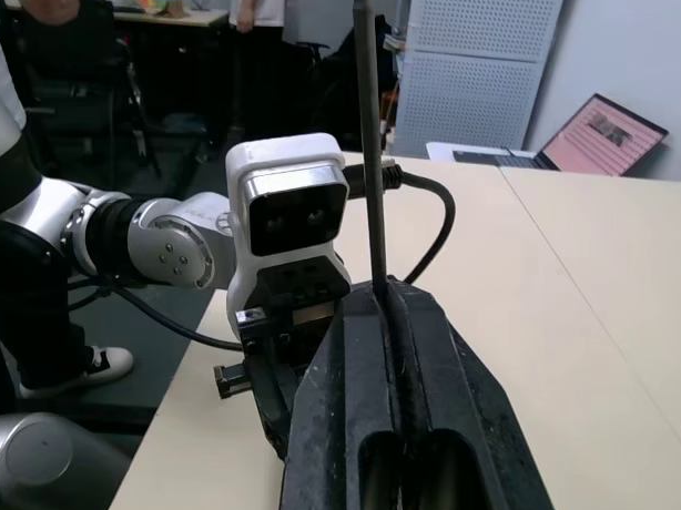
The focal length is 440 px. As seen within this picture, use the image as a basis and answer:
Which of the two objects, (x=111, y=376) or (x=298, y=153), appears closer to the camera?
(x=298, y=153)

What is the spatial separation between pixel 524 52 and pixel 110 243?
127.4 cm

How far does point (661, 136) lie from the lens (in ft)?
2.71

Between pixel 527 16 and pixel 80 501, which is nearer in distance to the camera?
pixel 80 501

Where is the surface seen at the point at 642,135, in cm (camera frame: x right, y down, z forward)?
(59.6, -23.5, 85.7)

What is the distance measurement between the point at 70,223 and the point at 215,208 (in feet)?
0.35

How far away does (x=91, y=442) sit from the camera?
1.352 feet

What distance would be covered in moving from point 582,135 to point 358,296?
107.8cm

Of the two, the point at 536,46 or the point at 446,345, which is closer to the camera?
the point at 446,345

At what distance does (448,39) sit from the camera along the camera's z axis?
3.972 feet

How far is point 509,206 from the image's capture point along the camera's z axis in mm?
619

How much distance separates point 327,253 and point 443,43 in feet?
3.97

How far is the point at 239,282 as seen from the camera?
206mm

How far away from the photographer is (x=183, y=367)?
339mm

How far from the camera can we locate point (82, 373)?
3.695 ft

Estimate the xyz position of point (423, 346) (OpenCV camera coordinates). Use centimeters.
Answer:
(1.3, 1.5, 6.9)

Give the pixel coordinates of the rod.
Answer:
(371, 136)

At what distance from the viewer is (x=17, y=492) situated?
345mm
